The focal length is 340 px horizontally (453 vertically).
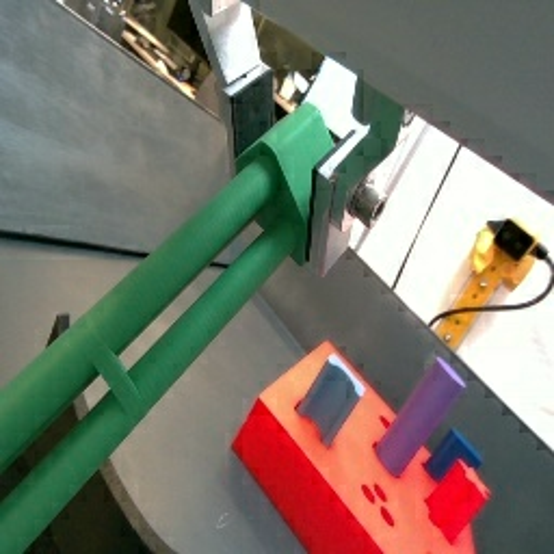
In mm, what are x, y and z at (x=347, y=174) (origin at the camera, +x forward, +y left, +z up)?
(107, -24, 24)

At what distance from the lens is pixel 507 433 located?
444 millimetres

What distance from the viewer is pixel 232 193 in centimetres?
11.0

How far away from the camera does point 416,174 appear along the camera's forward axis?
1.973 feet

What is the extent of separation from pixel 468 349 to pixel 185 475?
1.568ft

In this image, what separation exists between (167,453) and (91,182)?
0.831 feet

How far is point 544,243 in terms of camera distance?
0.504 metres

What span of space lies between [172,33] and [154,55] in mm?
625

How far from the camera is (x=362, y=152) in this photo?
0.356 ft

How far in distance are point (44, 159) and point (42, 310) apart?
132mm

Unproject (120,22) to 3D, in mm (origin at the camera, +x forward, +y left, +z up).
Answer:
(529, 238, 302)

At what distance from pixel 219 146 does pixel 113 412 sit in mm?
560

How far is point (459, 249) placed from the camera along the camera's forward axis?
56.7cm

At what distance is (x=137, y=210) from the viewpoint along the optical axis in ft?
1.429

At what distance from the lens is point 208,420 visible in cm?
31.6

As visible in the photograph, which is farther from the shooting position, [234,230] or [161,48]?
[161,48]

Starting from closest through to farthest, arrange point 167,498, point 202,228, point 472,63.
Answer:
point 472,63, point 202,228, point 167,498

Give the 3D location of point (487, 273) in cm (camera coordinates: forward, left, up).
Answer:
(50.7, -32.9, 0.4)

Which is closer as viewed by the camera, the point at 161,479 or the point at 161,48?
the point at 161,479

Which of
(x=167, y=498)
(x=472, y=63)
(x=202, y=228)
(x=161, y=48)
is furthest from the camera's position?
(x=161, y=48)

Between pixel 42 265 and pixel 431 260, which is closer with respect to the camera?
pixel 42 265

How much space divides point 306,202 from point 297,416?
224mm

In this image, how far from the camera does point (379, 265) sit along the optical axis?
608 mm
